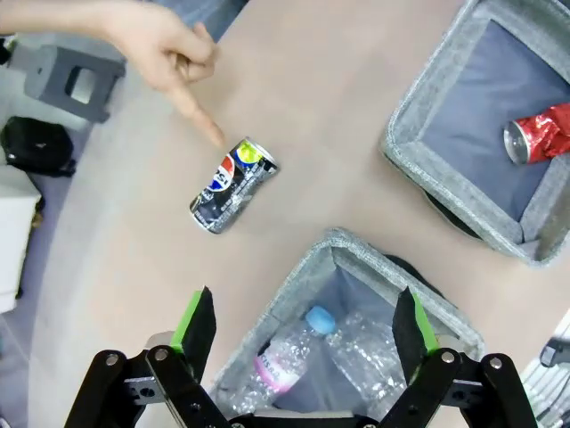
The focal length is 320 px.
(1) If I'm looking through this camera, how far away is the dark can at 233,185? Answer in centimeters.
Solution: 36.3cm
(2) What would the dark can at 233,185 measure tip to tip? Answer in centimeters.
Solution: 11.6cm
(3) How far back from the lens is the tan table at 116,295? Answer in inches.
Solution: 17.4in
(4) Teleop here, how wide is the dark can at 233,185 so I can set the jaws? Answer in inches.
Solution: 2.0in
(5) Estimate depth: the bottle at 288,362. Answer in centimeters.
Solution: 37.1cm
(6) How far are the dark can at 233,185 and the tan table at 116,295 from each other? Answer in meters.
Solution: 0.262m
